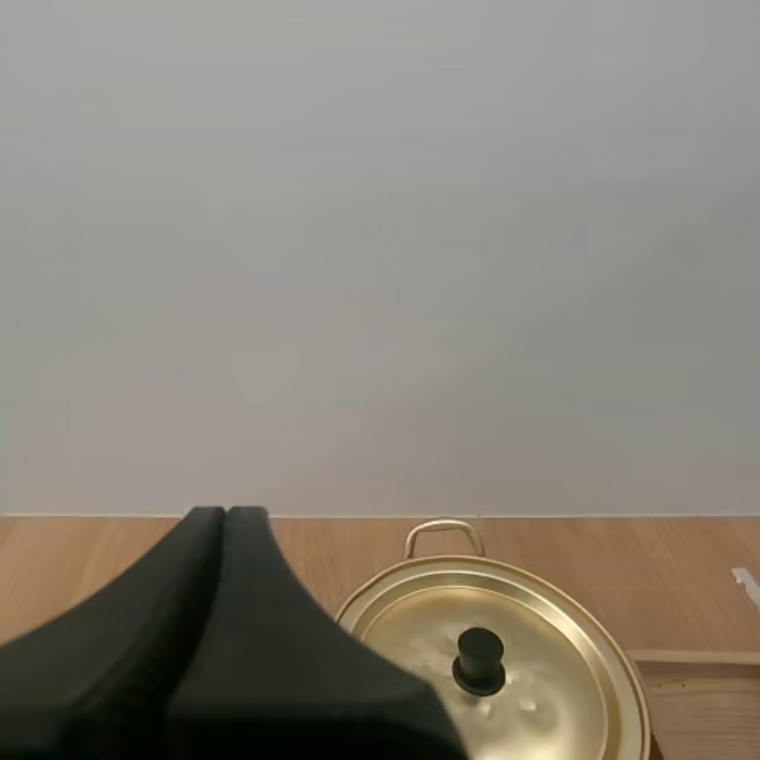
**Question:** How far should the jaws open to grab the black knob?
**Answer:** 2.5 cm

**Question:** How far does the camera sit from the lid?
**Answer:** 33.0 cm

